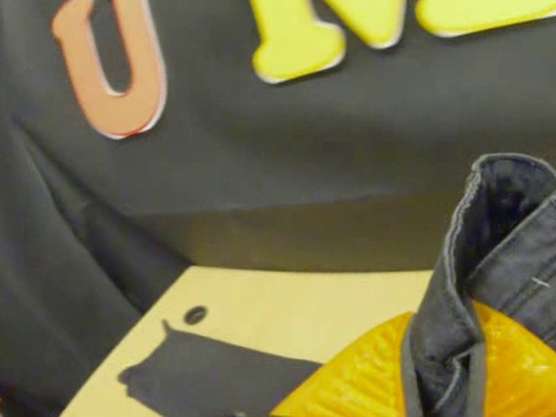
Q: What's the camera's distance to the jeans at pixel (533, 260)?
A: 5.1 inches
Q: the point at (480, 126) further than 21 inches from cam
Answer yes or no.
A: No
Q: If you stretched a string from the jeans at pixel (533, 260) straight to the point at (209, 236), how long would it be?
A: 24.4 inches
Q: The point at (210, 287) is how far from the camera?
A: 30.3 inches
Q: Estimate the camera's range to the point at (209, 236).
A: 27.9 inches
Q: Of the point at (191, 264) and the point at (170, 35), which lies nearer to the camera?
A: The point at (170, 35)
